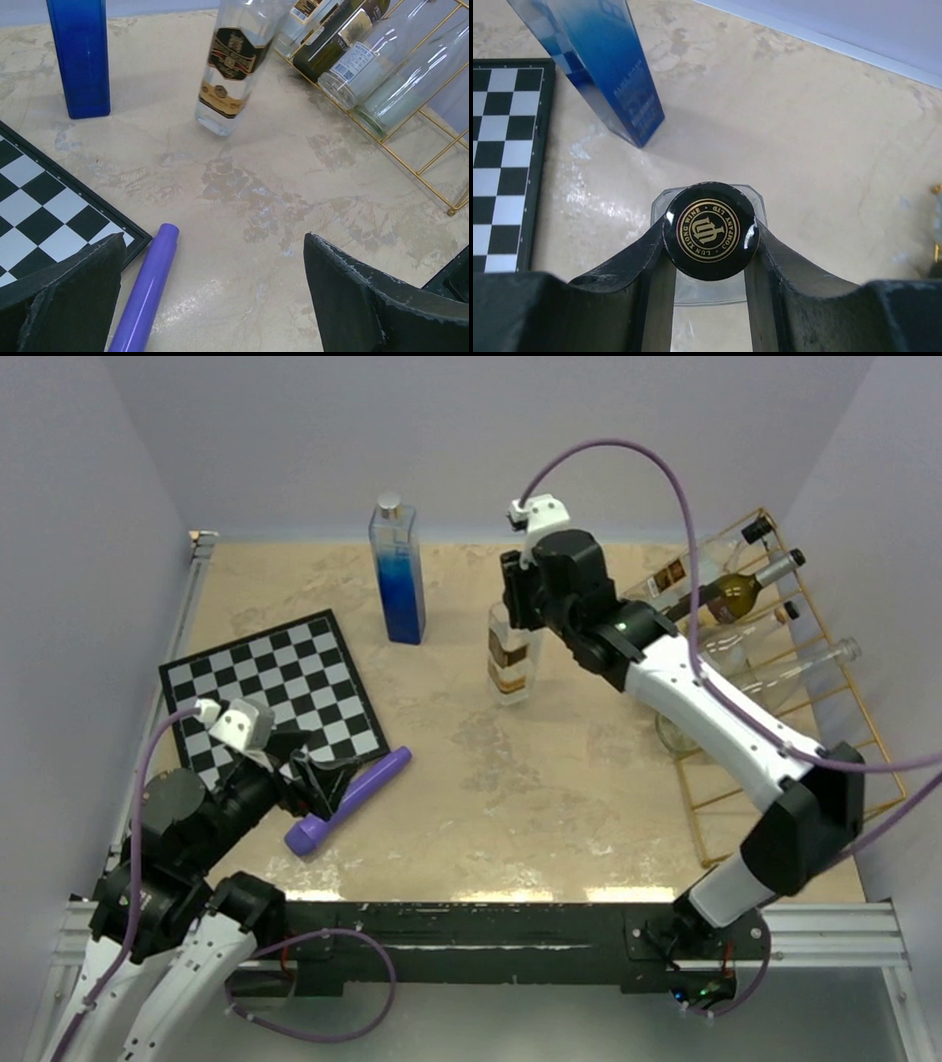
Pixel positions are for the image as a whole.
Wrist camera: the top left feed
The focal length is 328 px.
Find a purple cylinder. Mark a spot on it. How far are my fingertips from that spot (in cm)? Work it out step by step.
Where the fingertips would meet: pixel (213, 239), depth ~ 14.8 cm
Purple cylinder: pixel (146, 296), depth ~ 33.8 cm
Forward = object depth - fingertip depth = 33.8 - 14.8 = 19.0 cm
Right of the fingertips ~ -8.1 cm
Down from the fingertips ~ 9.2 cm
Distance = sqrt(forward**2 + right**2 + down**2) = sqrt(19.0**2 + (-8.1)**2 + 9.2**2) = 22.6 cm
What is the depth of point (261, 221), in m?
0.463
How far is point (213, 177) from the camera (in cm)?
48.5
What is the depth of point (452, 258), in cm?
51.7
